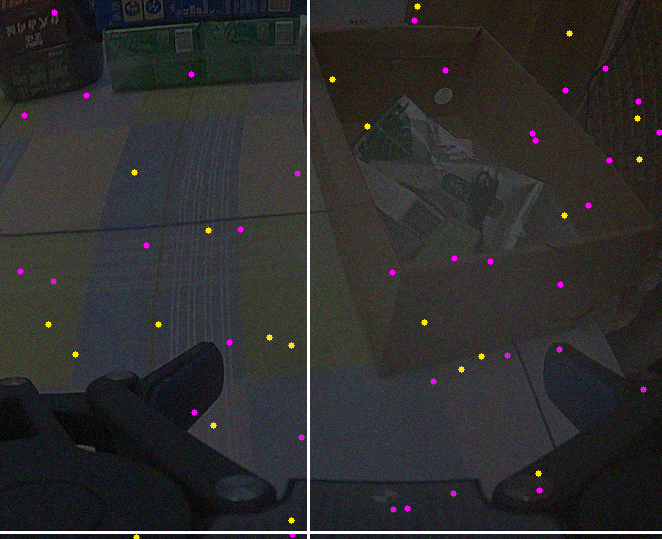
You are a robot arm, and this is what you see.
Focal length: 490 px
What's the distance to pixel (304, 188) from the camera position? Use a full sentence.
Pixel (304, 188) lies at roughly 50.4 centimeters from the camera.
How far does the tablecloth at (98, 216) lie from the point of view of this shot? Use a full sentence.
Seen from the camera, the tablecloth at (98, 216) lies at a depth of 46.6 centimeters.
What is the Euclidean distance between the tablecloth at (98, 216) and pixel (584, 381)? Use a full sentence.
A string stretched from the tablecloth at (98, 216) to pixel (584, 381) would measure 47.6 centimeters.
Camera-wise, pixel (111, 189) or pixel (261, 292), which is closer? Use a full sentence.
Checking pixel (111, 189) against pixel (261, 292), the one with less depth is pixel (261, 292).
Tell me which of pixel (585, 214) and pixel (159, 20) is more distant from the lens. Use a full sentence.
Out of pixel (585, 214) and pixel (159, 20), the one further from the camera is pixel (159, 20).
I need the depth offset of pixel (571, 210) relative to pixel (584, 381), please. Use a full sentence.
Depth-wise, pixel (571, 210) exceeds pixel (584, 381) by 30.5 centimeters.
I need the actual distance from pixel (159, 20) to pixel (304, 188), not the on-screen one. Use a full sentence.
The straight-line distance between pixel (159, 20) and pixel (304, 188) is 29.9 centimeters.
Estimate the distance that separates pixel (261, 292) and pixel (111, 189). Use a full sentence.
The straight-line distance between pixel (261, 292) and pixel (111, 189) is 21.8 centimeters.
